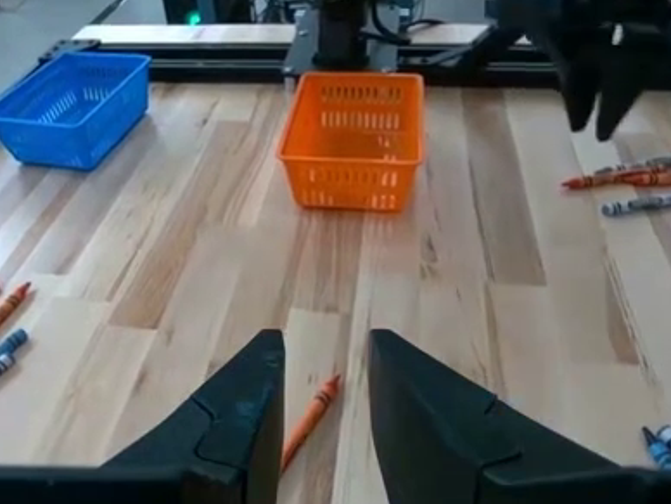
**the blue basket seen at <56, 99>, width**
Roughly 16.9 centimeters

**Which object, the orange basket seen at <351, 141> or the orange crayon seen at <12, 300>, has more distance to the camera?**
The orange basket

